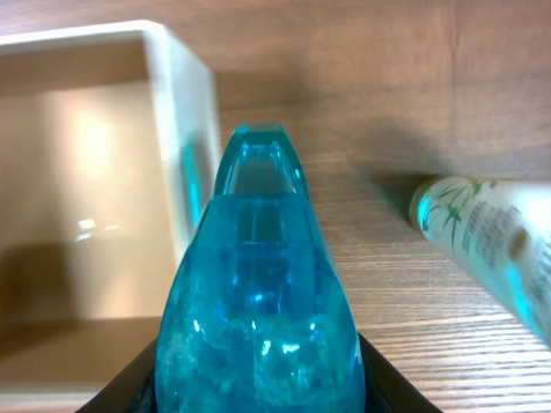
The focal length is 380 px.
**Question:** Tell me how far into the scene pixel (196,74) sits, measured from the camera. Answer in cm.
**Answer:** 22.8

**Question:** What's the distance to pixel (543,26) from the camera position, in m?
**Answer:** 0.246

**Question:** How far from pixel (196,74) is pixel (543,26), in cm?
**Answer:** 22.8

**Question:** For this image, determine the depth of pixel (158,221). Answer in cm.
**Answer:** 28.2

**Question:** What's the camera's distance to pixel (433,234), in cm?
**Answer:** 21.8

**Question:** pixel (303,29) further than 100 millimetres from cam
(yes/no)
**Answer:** yes

